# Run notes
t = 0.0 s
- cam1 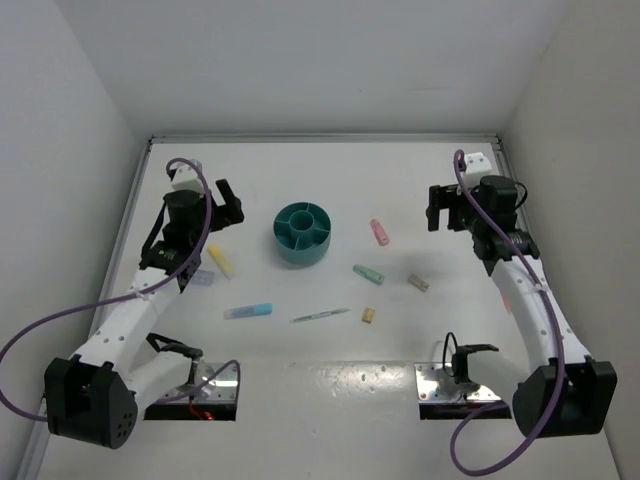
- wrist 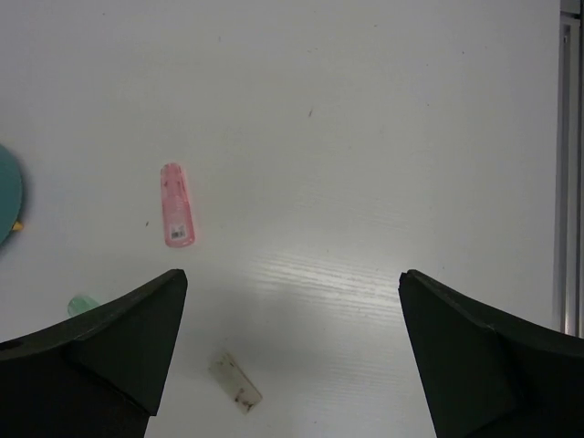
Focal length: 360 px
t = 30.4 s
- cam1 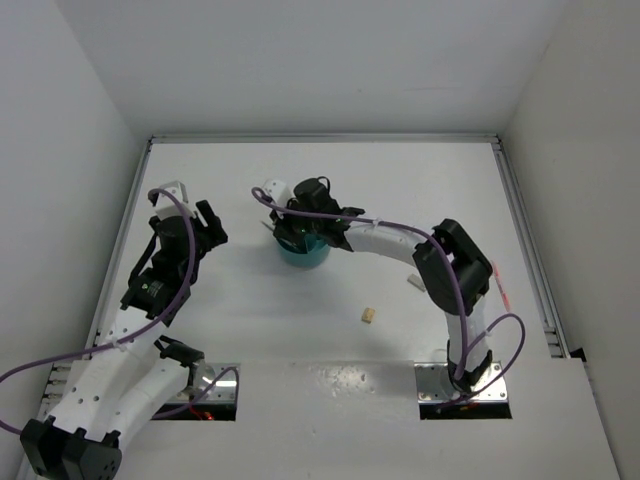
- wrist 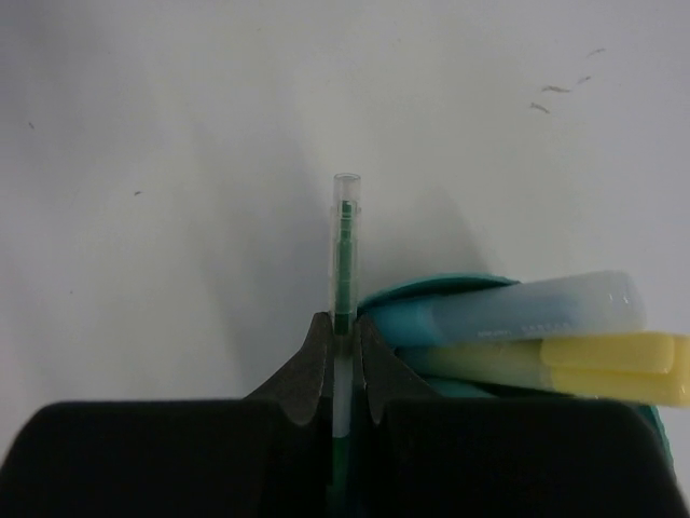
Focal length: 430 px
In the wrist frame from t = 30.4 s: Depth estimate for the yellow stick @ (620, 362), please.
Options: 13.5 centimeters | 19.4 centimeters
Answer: 13.5 centimeters
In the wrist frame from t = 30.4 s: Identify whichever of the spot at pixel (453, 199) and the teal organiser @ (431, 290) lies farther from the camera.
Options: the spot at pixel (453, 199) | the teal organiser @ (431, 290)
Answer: the spot at pixel (453, 199)
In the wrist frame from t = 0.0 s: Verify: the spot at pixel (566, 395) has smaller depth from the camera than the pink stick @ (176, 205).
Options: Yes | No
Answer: Yes
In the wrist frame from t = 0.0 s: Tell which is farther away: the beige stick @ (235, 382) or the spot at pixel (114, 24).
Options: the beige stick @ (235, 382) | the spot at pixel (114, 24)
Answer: the spot at pixel (114, 24)
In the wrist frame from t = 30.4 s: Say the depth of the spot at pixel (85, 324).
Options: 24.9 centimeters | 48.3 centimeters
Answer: 24.9 centimeters
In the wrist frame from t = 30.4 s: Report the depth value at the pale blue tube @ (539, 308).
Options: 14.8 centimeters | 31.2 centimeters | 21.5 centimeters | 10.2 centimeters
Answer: 14.8 centimeters
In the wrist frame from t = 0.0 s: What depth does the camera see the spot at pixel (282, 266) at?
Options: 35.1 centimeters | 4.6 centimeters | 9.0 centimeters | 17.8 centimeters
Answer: 35.1 centimeters
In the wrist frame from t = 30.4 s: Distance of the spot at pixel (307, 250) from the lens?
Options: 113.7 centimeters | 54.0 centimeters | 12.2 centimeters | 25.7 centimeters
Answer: 25.7 centimeters
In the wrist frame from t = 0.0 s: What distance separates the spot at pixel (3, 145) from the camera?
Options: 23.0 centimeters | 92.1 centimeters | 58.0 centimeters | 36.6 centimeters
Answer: 36.6 centimeters
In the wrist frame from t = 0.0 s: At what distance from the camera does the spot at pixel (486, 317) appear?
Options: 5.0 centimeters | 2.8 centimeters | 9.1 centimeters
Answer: 9.1 centimeters
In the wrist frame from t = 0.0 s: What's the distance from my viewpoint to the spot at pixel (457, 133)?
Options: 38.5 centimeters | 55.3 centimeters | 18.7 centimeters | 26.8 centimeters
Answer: 38.5 centimeters
